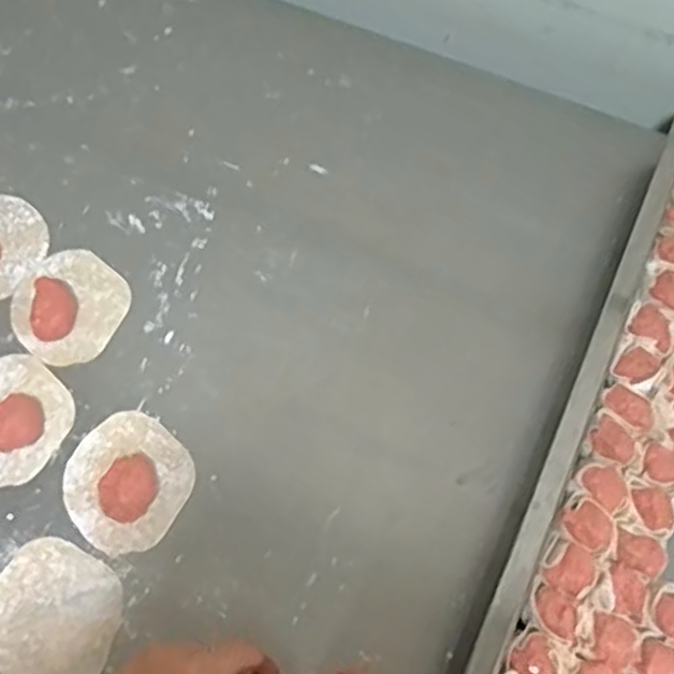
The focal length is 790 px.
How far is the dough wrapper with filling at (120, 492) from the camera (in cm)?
51.3
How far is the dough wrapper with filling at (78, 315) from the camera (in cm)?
56.8
